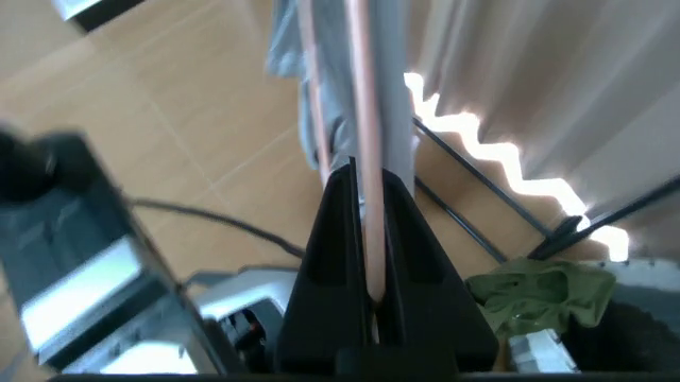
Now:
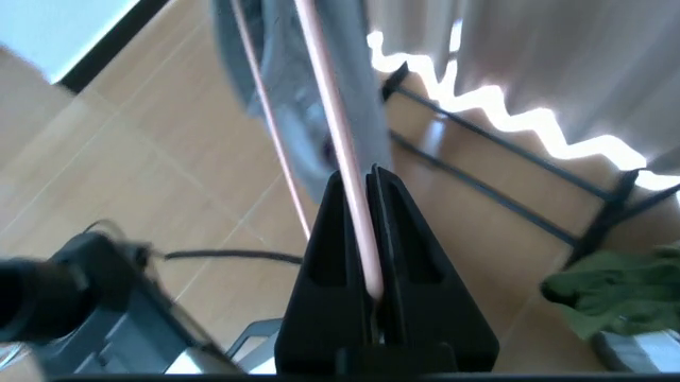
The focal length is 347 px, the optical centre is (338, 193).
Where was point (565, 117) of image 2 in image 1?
[526, 155]
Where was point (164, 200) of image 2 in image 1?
[145, 149]
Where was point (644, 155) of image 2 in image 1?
[585, 203]
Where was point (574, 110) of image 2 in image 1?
[534, 149]
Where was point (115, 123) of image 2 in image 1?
[116, 68]
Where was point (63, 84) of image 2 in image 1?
[76, 21]
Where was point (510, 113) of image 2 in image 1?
[481, 141]
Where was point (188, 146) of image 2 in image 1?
[181, 106]
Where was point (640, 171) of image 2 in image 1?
[581, 218]
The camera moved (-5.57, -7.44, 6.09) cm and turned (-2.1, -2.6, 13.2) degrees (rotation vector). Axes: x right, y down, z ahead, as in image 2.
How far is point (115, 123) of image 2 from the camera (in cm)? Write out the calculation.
Match in image 1: (116, 68)
Lens distortion: small
Corrected for the turn = (116, 68) rotated by (2.1, 2.6, -13.2) degrees = (112, 109)
Parallax in y = 109 - 123 = -14 px
Pixels from centre = 109 - 193 = -84 px
Depth = (focal length · move down - pixels from centre · move ahead) / parallax = (347 · (-7.44) - (-84) · 6.09) / (-14) = (-2581.68 - (-511.56)) / (-14) = -2070.12 / (-14) = 147.9 cm
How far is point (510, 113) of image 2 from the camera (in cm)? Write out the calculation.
Match in image 1: (481, 141)
Lens distortion: small
Corrected for the turn = (481, 141) rotated by (2.1, 2.6, -13.2) degrees = (483, 93)
Parallax in x = 483 - 510 = -27 px
Pixels from centre = 483 - 338 = 145 px
Depth = (focal length · move right - pixels from centre · move ahead) / parallax = (347 · (-5.57) - 145 · 6.09) / (-27) = (-1932.79 - 883.05) / (-27) = -2815.84 / (-27) = 104.3 cm
